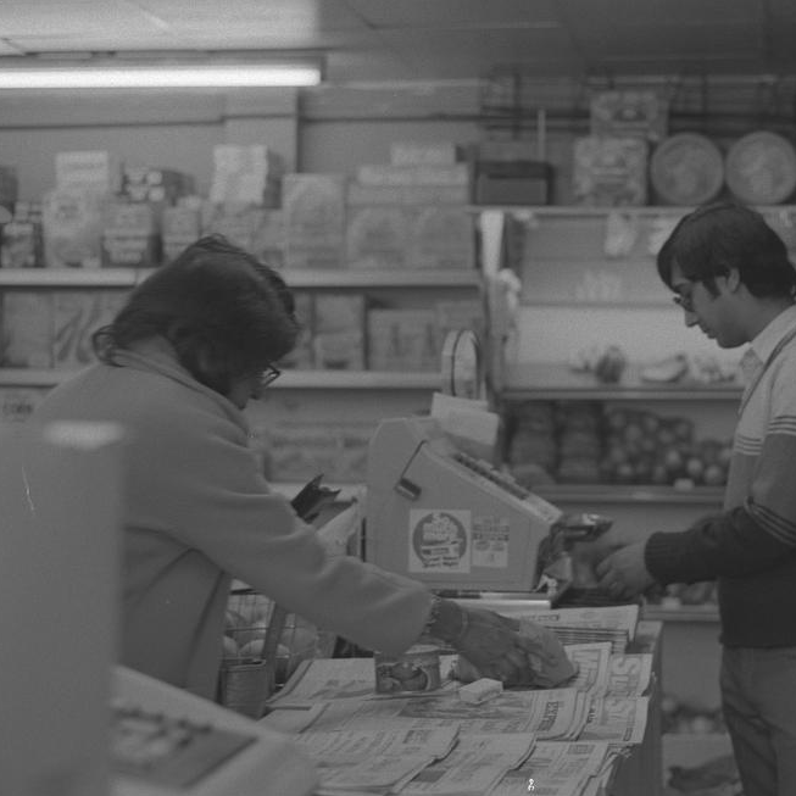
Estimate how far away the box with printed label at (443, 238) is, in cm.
680.1
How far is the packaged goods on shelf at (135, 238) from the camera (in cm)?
685.5
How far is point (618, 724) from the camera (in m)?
2.646
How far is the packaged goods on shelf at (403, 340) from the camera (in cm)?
684.0
